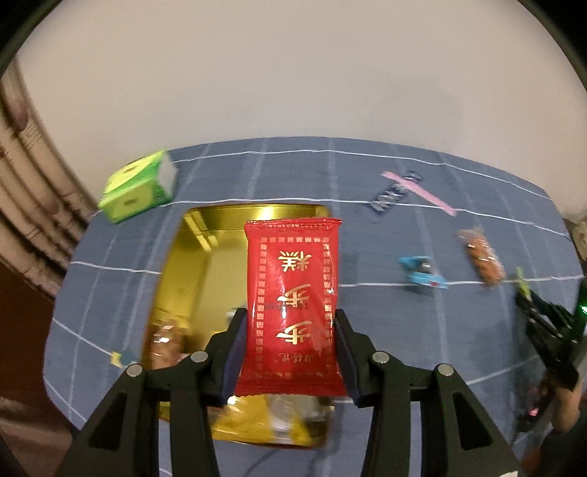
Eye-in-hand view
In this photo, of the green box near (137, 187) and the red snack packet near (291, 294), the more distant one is the green box.
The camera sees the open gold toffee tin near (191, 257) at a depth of twenty-seven centimetres.
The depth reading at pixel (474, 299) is twenty-one centimetres.
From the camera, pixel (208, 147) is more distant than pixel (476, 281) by nineteen centimetres.
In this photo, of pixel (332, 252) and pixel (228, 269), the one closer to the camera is pixel (332, 252).
